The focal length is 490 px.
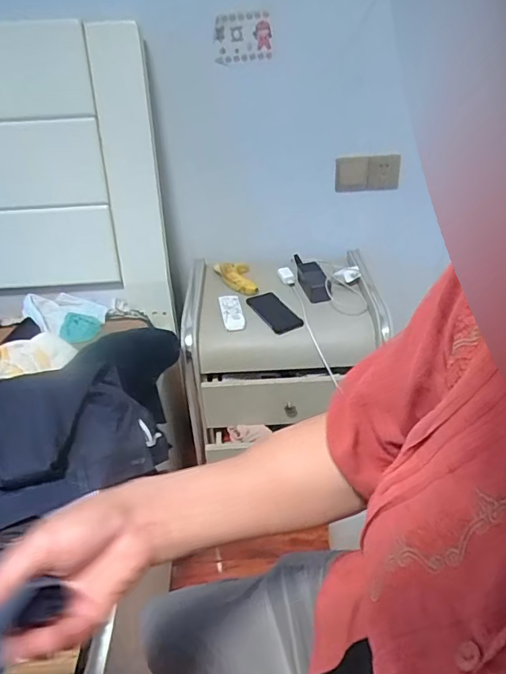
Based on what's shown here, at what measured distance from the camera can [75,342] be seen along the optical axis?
124.4 cm

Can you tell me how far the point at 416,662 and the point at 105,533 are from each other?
19.9 cm

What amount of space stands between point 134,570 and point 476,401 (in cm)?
24.2

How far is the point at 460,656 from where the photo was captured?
8.65 inches

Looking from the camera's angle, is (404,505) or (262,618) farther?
(262,618)

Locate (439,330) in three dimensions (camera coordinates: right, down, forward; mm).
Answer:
(117, -4, 307)

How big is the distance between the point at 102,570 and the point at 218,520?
0.286 feet

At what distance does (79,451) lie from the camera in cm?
69.2

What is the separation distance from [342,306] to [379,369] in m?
0.833

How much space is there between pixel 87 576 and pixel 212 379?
81.6 cm

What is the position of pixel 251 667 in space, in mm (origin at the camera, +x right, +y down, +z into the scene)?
(-2, 334, 495)

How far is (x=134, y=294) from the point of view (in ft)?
4.365

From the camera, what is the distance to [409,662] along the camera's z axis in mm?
238

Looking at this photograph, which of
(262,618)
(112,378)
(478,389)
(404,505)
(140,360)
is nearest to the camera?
(478,389)

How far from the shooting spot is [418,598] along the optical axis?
0.250m

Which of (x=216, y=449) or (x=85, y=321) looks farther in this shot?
(x=85, y=321)

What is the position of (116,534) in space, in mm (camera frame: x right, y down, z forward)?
(-91, 132, 327)

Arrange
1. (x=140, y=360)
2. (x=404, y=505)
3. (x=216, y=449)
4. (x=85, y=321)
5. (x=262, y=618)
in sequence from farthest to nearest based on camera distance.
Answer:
(x=85, y=321)
(x=216, y=449)
(x=140, y=360)
(x=262, y=618)
(x=404, y=505)

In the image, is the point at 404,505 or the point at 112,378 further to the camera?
the point at 112,378

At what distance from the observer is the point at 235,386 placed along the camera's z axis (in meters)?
1.104

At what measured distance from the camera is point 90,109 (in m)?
1.149

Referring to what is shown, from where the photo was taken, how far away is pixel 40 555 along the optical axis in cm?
30.4

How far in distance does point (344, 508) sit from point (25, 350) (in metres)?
0.923
